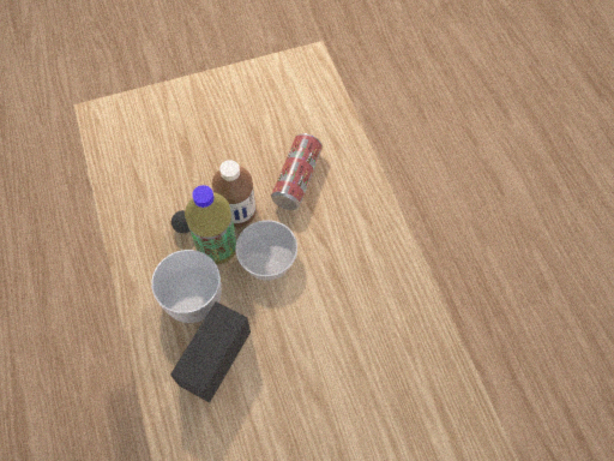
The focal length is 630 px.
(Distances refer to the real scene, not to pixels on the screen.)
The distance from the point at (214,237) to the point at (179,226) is 11.3 cm.
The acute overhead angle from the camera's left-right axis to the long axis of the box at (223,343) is 63 degrees.
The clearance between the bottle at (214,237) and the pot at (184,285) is 0.9 cm.
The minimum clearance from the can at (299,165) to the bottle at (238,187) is 2.8 cm.
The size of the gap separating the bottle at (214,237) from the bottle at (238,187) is 0.8 cm.
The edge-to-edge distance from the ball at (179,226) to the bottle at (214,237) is 1.3 cm.
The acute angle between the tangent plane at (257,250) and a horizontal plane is 0 degrees.
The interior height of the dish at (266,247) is 3.3 cm.
